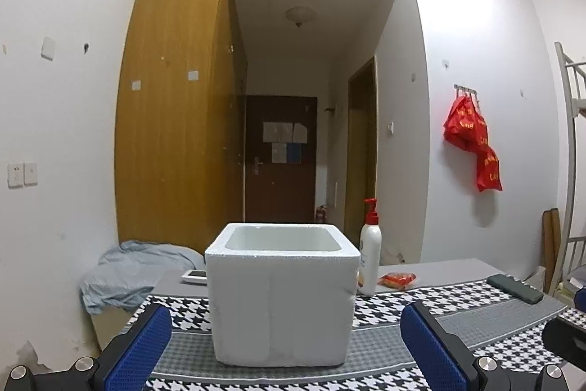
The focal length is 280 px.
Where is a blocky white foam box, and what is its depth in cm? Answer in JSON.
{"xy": [281, 284], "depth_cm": 30.9}
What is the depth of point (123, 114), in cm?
135.6
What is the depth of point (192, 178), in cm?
147.1
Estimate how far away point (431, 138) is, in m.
1.405
